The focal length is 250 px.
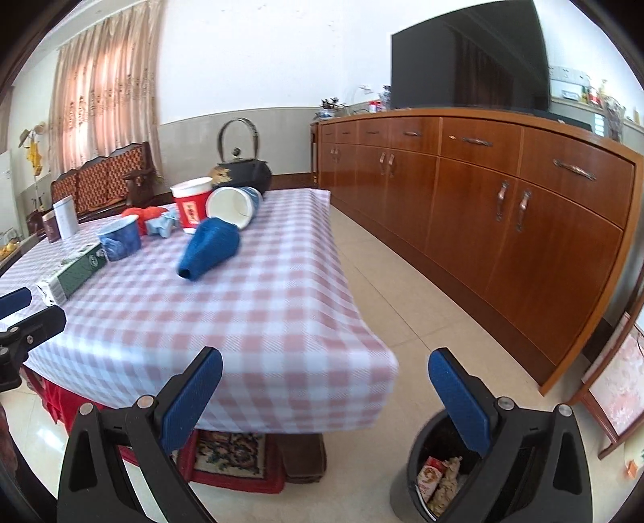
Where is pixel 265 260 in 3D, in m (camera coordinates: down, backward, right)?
(-0.019, -0.266, -0.065)

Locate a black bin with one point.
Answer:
(439, 479)

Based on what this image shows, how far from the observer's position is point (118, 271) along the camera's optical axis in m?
0.255

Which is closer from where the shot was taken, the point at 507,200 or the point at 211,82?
the point at 507,200

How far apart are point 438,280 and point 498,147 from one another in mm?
616

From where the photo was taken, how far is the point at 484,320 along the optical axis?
2.536ft

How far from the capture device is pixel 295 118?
2276mm

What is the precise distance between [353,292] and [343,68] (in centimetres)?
261.3

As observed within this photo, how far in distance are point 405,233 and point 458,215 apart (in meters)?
0.374

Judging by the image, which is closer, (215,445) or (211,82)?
(215,445)

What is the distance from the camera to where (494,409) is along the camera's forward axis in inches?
2.28

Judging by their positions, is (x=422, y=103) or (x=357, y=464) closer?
(x=357, y=464)

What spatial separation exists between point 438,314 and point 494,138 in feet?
2.212

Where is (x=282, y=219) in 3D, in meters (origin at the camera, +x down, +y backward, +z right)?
(-0.093, -0.384, -0.068)

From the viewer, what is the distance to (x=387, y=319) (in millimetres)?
861

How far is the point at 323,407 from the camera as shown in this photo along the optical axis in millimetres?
175

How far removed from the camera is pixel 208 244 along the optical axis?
0.231 m

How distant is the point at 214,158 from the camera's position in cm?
224.6
